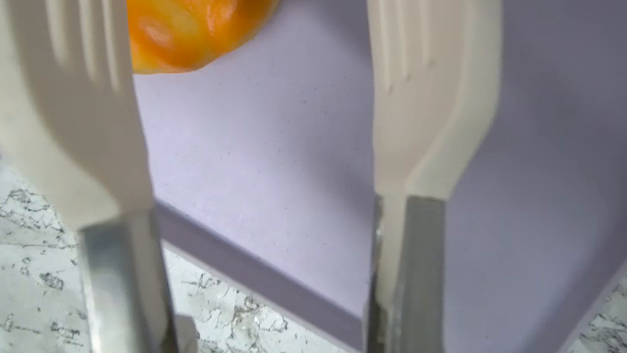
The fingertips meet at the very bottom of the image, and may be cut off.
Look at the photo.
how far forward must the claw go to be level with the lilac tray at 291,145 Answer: 3 inches ahead.
